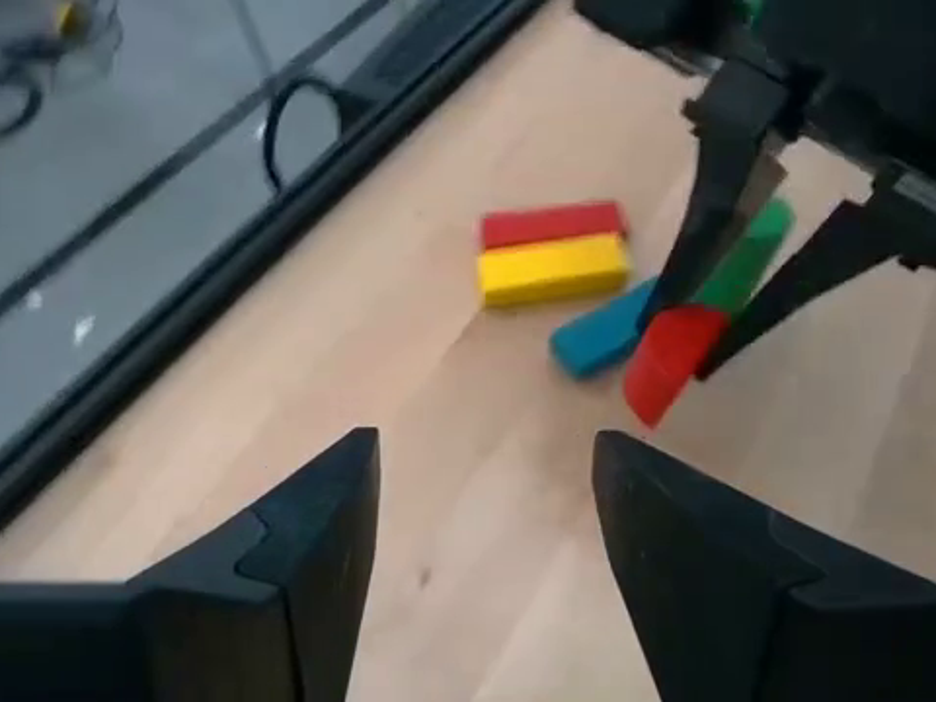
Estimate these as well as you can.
From the camera's angle, does the green cylinder at (728, 289) head right if it's pushed at the red bar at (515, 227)? -> No
The arm sets a ruler down so it separates the green cylinder at (728, 289) from the red bar. Which side of the ruler is the red bar on in the image, right or left? -> Left
If you had to nudge the blue block at (593, 342) out of the gripper's reach, which direction, left or right, in the camera frame would you nudge it? -> Right
